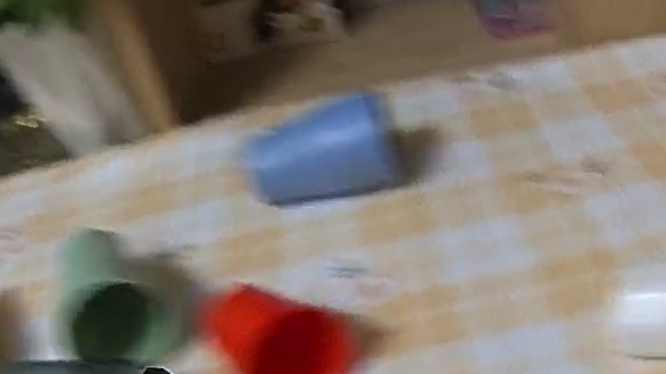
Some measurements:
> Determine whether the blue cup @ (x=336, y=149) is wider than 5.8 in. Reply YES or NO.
NO
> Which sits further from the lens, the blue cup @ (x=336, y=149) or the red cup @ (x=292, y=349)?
The blue cup is further.
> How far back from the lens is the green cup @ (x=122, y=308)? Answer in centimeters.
Roughly 42.5 cm.
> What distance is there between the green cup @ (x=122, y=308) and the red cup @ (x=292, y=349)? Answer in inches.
Looks like 5.2 in.
